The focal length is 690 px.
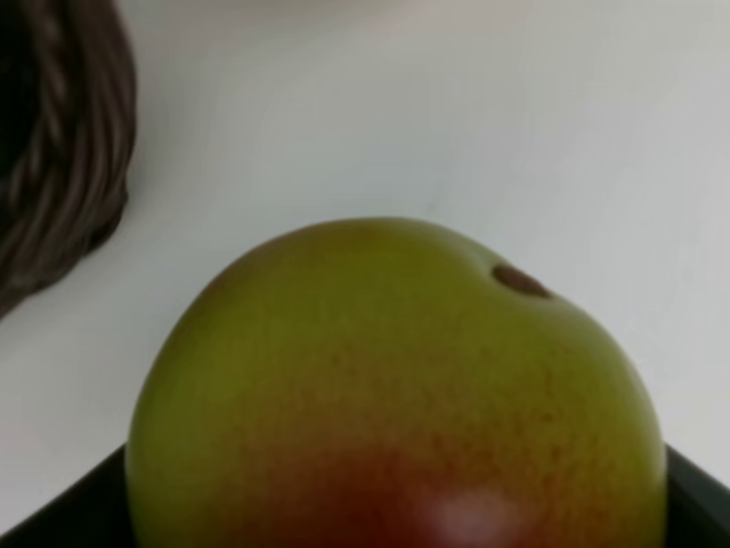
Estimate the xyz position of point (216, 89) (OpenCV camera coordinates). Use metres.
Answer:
(-0.048, -0.058, 0.214)

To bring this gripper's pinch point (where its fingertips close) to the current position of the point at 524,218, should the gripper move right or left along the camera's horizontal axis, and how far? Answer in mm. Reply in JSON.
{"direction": "right", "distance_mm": 44}

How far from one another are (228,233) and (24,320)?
67 mm

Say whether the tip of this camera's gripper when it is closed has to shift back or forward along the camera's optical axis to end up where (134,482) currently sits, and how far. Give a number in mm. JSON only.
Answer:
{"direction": "back", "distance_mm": 33}

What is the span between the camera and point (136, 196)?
213 mm

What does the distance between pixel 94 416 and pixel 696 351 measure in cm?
18.8

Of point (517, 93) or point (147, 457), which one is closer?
point (147, 457)

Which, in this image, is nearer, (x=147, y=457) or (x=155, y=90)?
(x=147, y=457)

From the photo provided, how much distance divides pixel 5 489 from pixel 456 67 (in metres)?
0.189

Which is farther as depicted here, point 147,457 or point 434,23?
point 434,23

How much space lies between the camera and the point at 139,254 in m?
0.213

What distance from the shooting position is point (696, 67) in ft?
0.721

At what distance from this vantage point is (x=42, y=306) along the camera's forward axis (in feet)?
0.695

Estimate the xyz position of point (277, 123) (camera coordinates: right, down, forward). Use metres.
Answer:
(-0.029, -0.048, 0.215)

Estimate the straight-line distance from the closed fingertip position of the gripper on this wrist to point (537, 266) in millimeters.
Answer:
111

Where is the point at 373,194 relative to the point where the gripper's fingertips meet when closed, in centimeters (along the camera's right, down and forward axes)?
(-0.3, -5.6, 9.2)

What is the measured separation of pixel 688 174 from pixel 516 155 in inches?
2.16

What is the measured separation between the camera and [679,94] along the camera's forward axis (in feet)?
0.721

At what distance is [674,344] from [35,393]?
0.649ft

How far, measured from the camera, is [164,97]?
0.697ft

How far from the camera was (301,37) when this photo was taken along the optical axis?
0.214 m

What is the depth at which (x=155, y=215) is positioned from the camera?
0.700 feet

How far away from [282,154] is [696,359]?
14.5 centimetres

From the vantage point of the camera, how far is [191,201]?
21.4 cm

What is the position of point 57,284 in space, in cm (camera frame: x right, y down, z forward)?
(-9.6, 0.2, 21.2)
